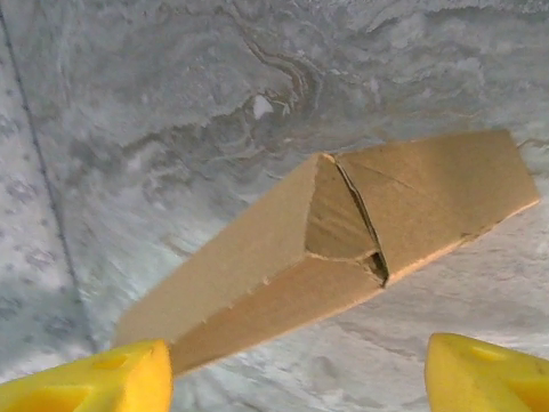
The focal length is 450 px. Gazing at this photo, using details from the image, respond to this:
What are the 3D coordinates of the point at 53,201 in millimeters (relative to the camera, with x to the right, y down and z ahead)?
(-366, -8, 750)

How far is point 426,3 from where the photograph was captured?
0.240 meters

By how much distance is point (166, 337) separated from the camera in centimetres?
18.5

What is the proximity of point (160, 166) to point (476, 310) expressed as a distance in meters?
0.341

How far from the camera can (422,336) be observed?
0.943ft

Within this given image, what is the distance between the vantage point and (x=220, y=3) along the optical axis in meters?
0.360

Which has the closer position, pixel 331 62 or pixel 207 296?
pixel 207 296

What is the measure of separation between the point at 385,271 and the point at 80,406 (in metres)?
0.087

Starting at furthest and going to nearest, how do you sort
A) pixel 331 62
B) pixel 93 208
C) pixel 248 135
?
pixel 93 208
pixel 248 135
pixel 331 62

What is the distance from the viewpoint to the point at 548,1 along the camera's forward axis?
0.651 ft

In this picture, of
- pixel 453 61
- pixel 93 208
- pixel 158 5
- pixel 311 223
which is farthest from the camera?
pixel 93 208

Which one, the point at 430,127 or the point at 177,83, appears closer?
the point at 430,127

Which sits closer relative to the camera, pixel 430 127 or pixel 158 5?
pixel 430 127

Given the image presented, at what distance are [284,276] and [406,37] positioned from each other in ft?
0.615

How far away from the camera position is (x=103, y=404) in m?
0.068

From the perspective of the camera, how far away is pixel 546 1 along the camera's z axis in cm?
19.9

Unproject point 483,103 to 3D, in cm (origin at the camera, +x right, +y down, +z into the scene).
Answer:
(11.1, -5.5, 22.9)

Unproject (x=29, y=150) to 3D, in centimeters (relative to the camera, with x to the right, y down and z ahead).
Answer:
(-42.0, -9.6, 77.4)

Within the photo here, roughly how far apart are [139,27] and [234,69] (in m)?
0.155

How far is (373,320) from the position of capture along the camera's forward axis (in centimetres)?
31.4

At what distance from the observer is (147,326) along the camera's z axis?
21.2 centimetres

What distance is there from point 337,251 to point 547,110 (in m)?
0.155

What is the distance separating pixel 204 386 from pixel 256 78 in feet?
1.133
